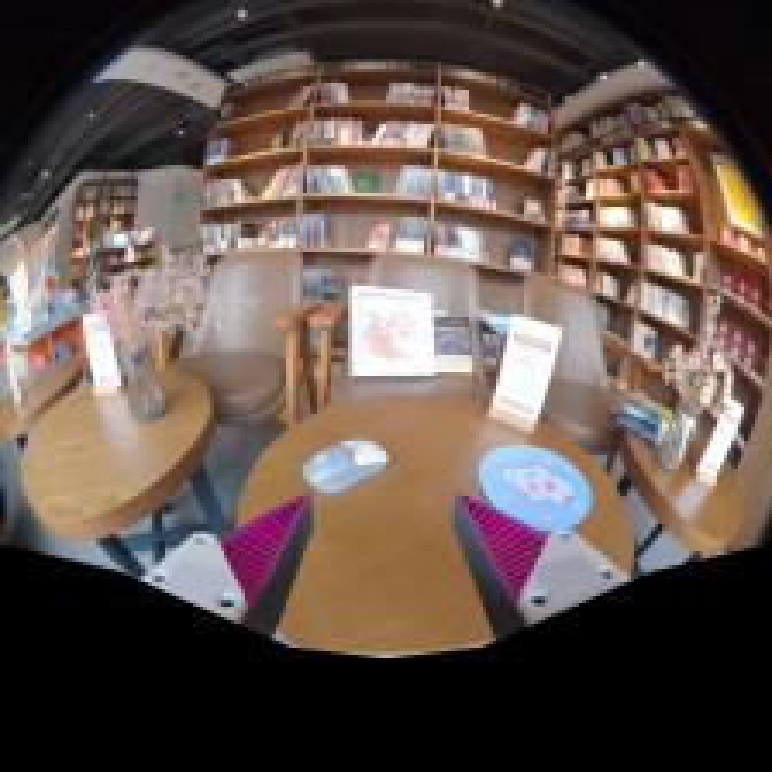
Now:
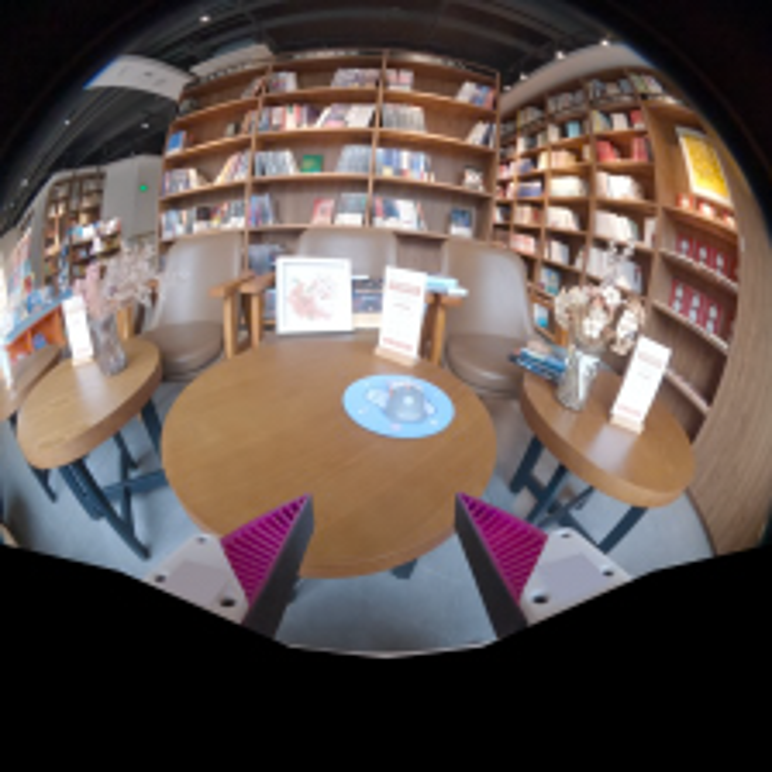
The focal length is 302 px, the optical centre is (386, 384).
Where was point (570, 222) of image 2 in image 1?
[621, 255]
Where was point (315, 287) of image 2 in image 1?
[393, 324]
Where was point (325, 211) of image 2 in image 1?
[382, 236]
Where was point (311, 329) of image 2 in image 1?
[389, 371]
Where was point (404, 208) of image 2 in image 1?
[467, 237]
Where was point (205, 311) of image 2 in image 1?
[255, 339]
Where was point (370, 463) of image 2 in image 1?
hidden
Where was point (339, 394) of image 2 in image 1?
[473, 475]
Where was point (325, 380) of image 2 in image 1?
[447, 454]
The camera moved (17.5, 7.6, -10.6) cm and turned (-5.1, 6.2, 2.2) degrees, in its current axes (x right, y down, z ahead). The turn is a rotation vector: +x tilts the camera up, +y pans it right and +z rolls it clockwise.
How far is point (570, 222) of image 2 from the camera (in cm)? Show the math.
Same point in image 1: (621, 255)
Lens distortion: too large to triangulate
Depth: about 212.9 cm
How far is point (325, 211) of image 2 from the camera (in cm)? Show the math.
Same point in image 1: (382, 236)
Lens distortion: too large to triangulate
Depth: about 197.2 cm
